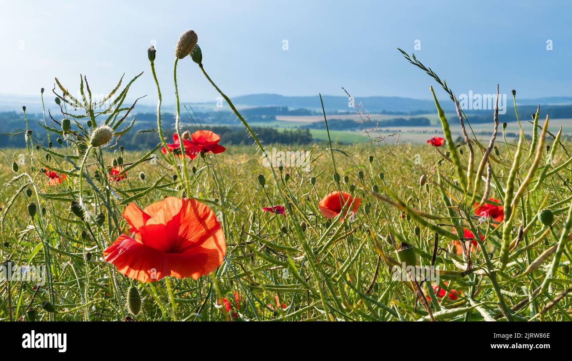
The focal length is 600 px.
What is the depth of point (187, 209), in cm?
40.1
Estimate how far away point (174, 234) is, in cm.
41.0
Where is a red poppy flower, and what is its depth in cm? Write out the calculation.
Pixel: (169, 242)
Endpoints: (103, 252), (223, 232)
Apparent size = √((223 − 103)² + (252 − 232)²) = 122 px
Real size ≈ 8.0 cm
Distance from the camera = focal length × real size ÷ apparent size = 600 × 8.0 ÷ 122 = 39.3 cm
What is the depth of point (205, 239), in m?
0.402
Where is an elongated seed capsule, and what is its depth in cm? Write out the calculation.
Pixel: (509, 206)
Endpoints: (501, 269), (520, 131)
Apparent size = √((520 − 501)² + (269 − 131)²) = 139 px
Real size ≈ 6.6 cm
Distance from the camera = focal length × real size ÷ apparent size = 600 × 6.6 ÷ 139 = 28.5 cm
